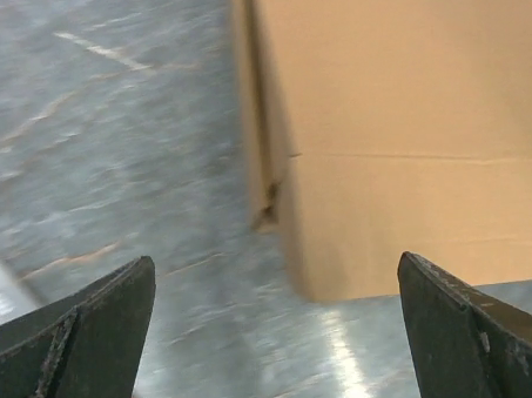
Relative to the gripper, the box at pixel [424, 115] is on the right.
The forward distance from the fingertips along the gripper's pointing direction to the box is 9.9 centimeters.
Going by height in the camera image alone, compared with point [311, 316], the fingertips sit higher.
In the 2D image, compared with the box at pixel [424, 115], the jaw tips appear lower.
